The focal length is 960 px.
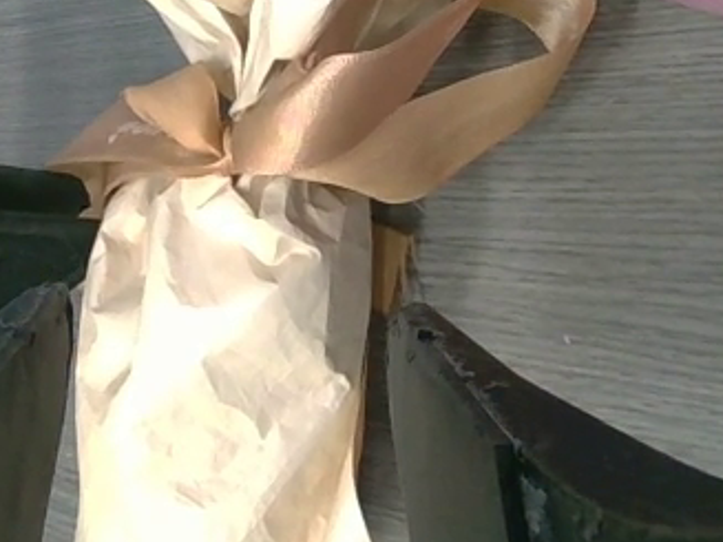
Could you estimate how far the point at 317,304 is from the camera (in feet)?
0.84

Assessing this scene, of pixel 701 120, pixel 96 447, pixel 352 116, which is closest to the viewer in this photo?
pixel 352 116

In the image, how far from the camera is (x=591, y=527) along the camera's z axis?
0.07 m

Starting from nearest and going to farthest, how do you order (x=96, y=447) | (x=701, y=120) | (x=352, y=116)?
(x=352, y=116), (x=701, y=120), (x=96, y=447)

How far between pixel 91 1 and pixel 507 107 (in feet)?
0.66

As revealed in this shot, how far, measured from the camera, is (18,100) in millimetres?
393

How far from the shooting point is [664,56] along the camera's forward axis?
9.65 inches

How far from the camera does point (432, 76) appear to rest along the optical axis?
0.28 m

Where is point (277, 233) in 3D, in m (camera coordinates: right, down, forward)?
(-0.022, -0.010, 0.247)

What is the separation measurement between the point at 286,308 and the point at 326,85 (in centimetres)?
7.3

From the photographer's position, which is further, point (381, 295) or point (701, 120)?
point (381, 295)

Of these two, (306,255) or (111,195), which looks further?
(111,195)

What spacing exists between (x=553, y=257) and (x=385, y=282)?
4.8 centimetres

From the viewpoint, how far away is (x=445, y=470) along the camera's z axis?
4.16 inches

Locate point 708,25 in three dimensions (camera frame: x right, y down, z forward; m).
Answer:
(0.083, -0.060, 0.240)

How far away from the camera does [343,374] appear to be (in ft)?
0.88

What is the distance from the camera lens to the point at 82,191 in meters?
0.29

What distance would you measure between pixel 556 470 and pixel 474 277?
0.652 ft

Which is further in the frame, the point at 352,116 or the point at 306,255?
the point at 306,255

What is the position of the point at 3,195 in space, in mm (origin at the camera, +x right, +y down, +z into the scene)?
(-114, -24, 292)

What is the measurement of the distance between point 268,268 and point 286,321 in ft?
0.05

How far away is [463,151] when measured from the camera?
24.1 centimetres

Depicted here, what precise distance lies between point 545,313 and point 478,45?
7.7cm
